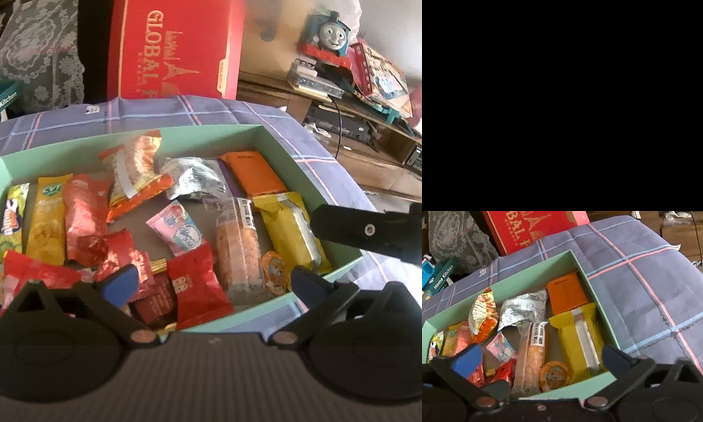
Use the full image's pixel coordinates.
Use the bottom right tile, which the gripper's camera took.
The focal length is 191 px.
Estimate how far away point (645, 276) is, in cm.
29.5
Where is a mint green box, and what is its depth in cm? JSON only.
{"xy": [600, 309], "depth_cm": 22.8}
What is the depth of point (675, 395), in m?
0.05
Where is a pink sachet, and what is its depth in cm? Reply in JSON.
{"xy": [501, 347], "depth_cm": 29.1}
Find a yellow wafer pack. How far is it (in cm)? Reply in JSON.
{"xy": [578, 335], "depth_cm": 23.6}
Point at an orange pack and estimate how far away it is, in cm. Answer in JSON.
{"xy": [565, 294], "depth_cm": 31.4}
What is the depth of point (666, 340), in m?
0.21
